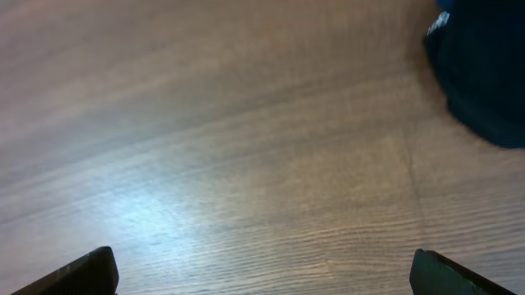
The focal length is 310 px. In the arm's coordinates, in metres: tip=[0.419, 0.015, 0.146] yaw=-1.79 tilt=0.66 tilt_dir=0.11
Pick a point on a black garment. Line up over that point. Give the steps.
Black garment: pixel (502, 48)
Where the gripper would land: (318, 230)
Gap right in the picture ≈ 0.132 m
Gap up in the picture ≈ 0.127 m
Picture right, in the arm's axes = (cos(yaw), sin(yaw)) = (cos(-1.79), sin(-1.79)) = (-0.217, -0.976)
Picture up, in the arm's axes = (-sin(yaw), cos(yaw)) = (0.976, -0.217)
Move = gap right * picture right + gap up * picture up = 0.132 * (-0.217, -0.976) + 0.127 * (0.976, -0.217) = (0.095, -0.156) m
Goal = tip + move = (0.419, 0.015) + (0.095, -0.156) = (0.514, -0.141) m
Distance to move = sqrt(0.095^2 + (-0.156)^2) = 0.183 m
Lined up already (within 0.02 m)? 0.183 >= 0.02, so no
